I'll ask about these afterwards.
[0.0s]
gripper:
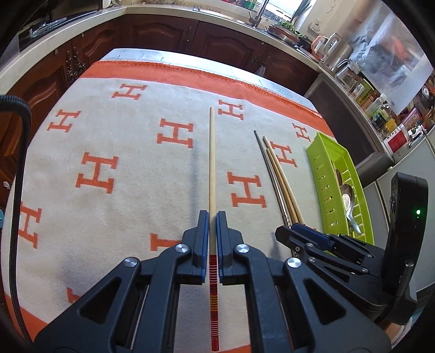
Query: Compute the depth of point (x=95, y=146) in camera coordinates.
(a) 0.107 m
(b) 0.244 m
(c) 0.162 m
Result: (c)
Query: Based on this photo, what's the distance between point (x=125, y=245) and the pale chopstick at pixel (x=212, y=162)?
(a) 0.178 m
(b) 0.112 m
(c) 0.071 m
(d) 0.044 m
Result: (b)
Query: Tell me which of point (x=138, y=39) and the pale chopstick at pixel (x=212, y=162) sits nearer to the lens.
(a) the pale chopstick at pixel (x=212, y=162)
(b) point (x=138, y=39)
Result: (a)
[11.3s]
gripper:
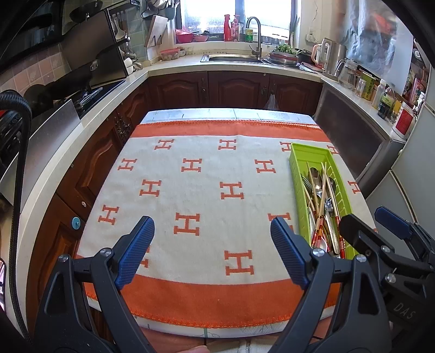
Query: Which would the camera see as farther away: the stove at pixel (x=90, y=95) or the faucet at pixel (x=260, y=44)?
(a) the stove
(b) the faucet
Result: (b)
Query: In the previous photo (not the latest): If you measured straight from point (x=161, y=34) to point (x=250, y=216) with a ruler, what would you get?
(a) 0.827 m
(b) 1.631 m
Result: (a)
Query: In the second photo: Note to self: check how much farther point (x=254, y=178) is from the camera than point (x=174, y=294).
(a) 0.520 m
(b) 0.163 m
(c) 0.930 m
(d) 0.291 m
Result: (b)
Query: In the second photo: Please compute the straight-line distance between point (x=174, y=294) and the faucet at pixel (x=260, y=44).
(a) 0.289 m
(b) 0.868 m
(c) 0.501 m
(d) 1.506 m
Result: (d)
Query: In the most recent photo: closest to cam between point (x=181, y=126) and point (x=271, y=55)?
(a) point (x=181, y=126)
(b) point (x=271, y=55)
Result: (a)
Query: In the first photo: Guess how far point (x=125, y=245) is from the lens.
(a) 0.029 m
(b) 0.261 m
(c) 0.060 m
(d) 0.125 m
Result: (d)
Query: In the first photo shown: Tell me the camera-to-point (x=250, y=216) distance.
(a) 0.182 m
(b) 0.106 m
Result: (a)
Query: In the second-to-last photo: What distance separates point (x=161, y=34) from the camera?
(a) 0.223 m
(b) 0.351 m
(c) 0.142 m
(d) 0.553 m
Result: (d)
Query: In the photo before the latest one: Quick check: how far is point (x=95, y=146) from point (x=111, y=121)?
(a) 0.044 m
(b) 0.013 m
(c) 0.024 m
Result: (a)
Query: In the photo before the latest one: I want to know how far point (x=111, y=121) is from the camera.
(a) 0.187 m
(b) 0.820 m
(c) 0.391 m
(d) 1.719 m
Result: (a)
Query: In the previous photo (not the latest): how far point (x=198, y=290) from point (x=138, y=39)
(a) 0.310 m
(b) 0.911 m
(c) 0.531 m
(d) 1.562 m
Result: (b)
